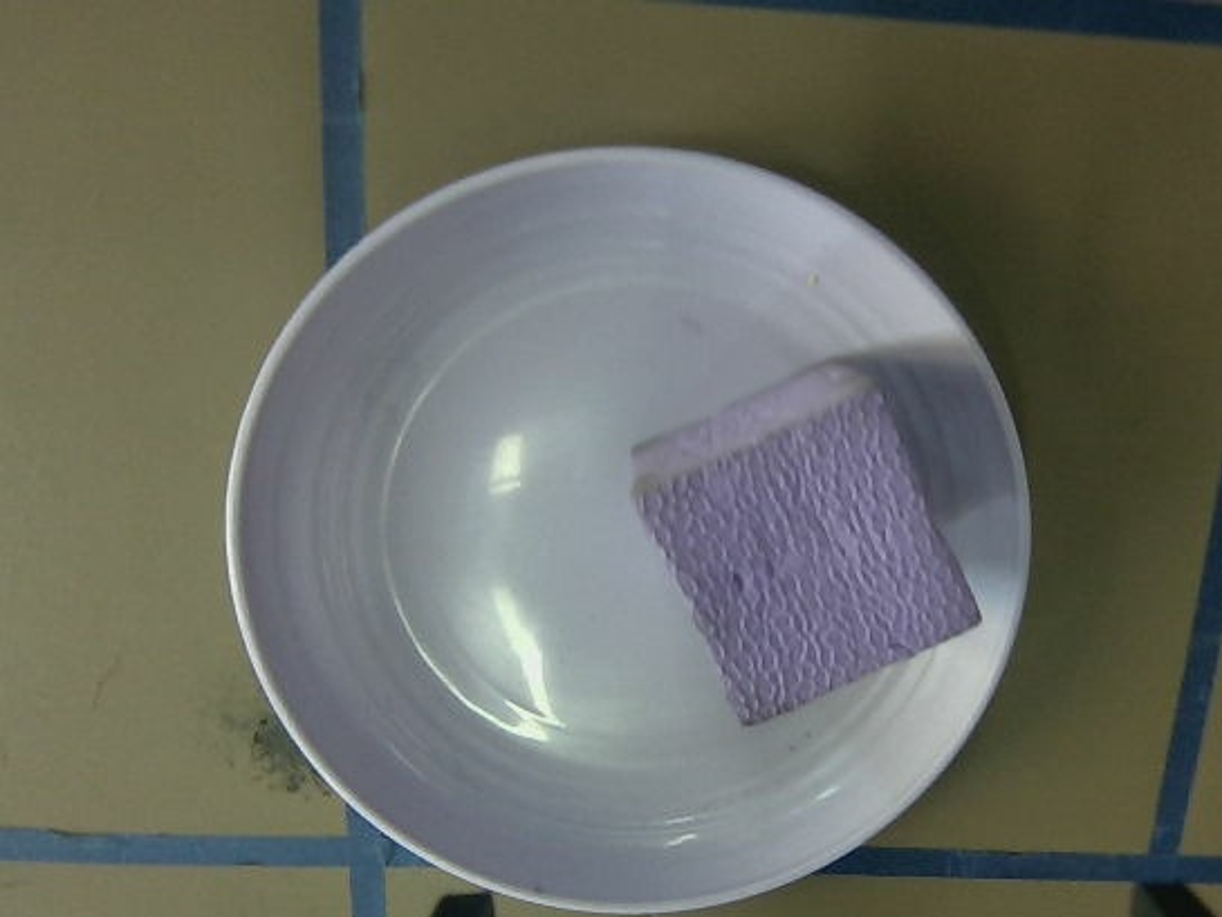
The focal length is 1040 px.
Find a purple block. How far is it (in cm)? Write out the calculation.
Pixel: (785, 510)
Edges: (685, 591), (918, 487)
Apparent span = sqrt((918 - 685)^2 + (591 - 487)^2) = 255 px
Actual span ≈ 5.4 cm
Distance from the camera = focal length * actual span / apparent span = 1040 * 5.4 / 255 = 22.0 cm
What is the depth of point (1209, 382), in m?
0.282
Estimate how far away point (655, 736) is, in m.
0.295
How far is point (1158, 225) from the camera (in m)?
0.270
